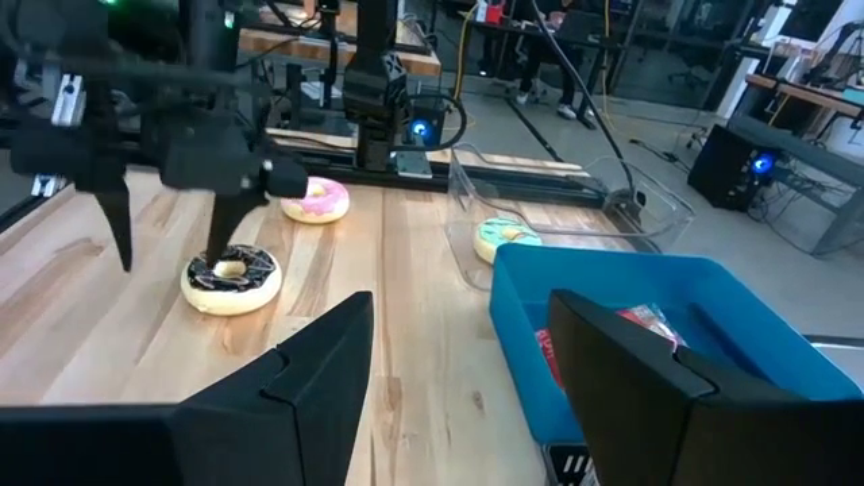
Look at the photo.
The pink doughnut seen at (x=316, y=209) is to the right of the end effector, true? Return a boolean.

False

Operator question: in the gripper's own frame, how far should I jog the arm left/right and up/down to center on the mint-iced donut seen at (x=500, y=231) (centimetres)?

The gripper should go 6.9 centimetres right and 11.3 centimetres down.

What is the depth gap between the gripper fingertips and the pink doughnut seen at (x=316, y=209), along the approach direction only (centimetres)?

Around 40.1 centimetres to go.

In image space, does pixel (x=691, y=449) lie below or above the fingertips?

In the camera image, pixel (x=691, y=449) is below the fingertips.

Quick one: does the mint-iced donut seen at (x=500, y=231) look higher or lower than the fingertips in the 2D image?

In the 2D image, the mint-iced donut seen at (x=500, y=231) appears higher than the fingertips.

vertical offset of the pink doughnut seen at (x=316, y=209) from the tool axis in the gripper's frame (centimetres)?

The up/down offset of the pink doughnut seen at (x=316, y=209) from the tool axis, in the end effector's frame, is 9.3 centimetres down.

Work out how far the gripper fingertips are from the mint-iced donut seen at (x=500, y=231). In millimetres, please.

I'd put it at 405 millimetres.

